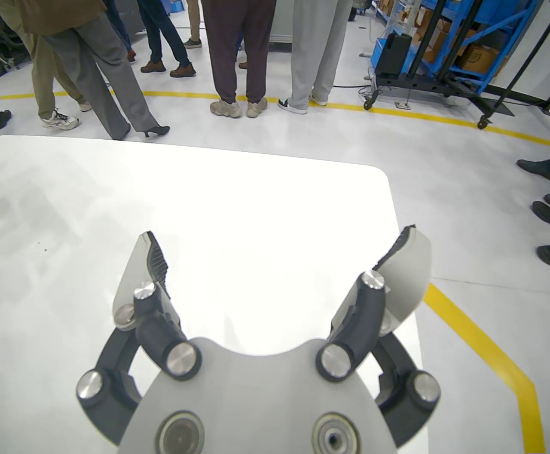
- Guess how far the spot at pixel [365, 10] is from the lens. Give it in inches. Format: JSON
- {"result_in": 150}
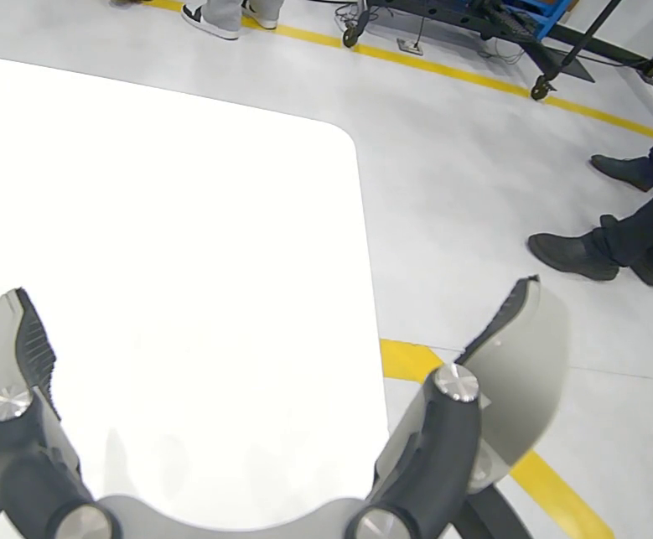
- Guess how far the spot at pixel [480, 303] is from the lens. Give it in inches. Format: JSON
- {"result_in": 48}
